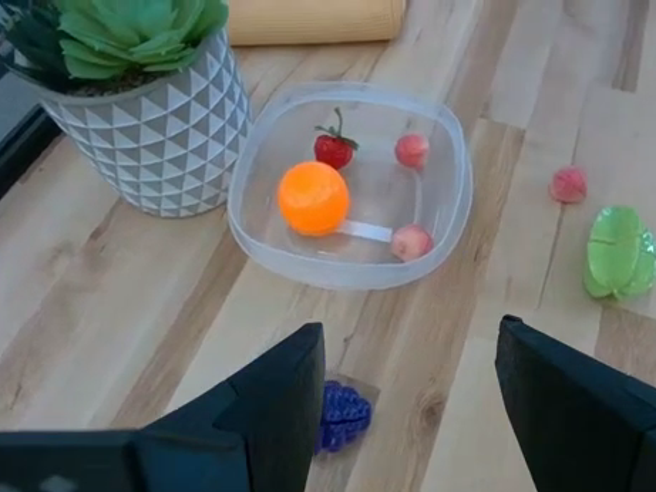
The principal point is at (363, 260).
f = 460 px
Operator: Taking the point where the gripper's fingers meet when closed as the origin, give the x, y, z location of the tupperware in centimeters along the camera axes, x right, y up, z backward.
Robot: (2.2, 7.2, -27.3)
Operator: Give me the position of the orange ball, taking the gripper's closed fingertip point as the reference, in centimeters along the camera axes (x right, y up, z backward).
Robot: (-4.6, 6.3, -21.7)
